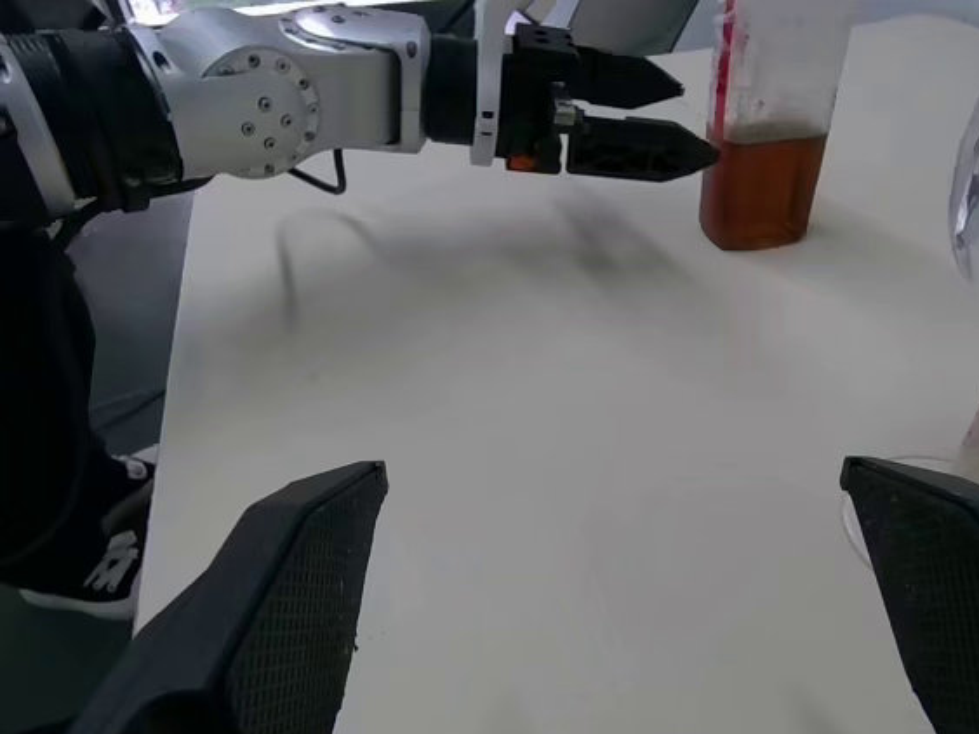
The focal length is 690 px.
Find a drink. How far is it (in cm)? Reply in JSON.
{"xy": [759, 192], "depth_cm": 33.9}
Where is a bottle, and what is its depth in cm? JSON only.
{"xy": [778, 47], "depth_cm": 29.6}
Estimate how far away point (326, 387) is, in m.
0.294
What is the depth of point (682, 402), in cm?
27.0
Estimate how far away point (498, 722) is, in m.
0.180
